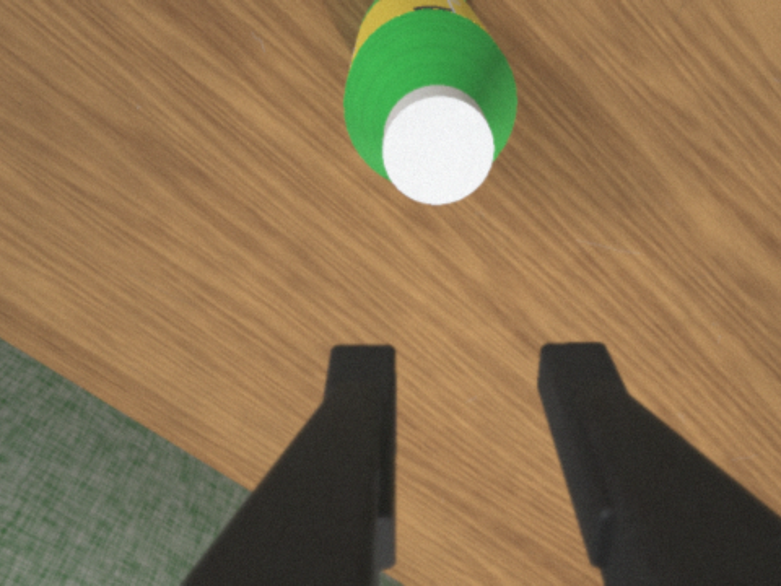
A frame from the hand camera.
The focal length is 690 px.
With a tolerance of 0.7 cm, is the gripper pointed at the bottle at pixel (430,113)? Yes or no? no
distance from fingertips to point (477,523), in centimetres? 39.4 cm
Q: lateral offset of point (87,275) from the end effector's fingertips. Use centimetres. left: 17.9 cm
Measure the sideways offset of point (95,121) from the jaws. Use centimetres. left: 15.7 cm
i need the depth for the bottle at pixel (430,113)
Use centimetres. 18.2 cm
